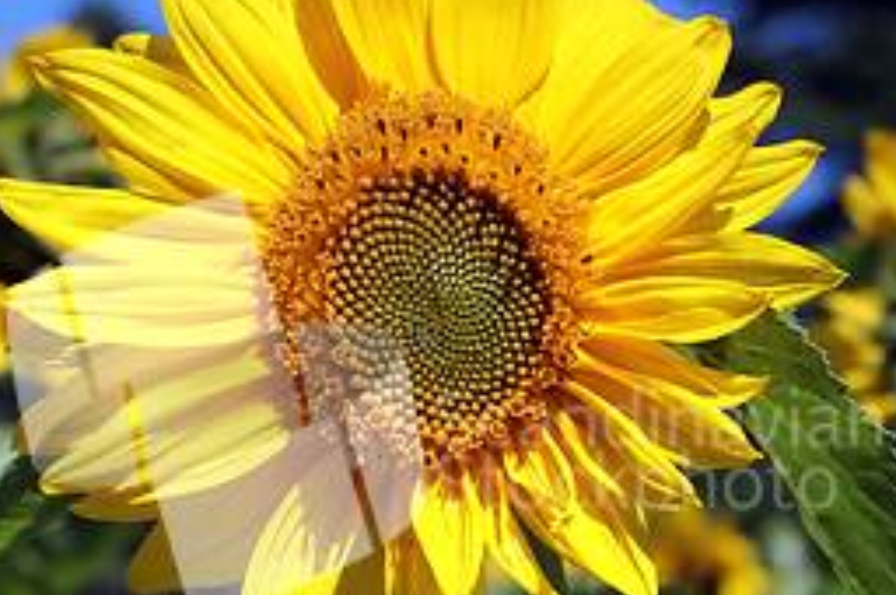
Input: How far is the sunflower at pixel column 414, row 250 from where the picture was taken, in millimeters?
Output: about 404 millimeters
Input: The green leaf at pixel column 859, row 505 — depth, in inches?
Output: about 13.8 inches
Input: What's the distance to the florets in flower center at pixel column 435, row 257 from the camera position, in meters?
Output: about 0.403 meters
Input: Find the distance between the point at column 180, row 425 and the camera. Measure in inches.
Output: about 14.8 inches
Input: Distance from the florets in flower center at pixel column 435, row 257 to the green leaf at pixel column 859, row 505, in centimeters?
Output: about 10.1 centimeters
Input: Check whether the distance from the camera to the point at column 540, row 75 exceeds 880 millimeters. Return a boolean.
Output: false
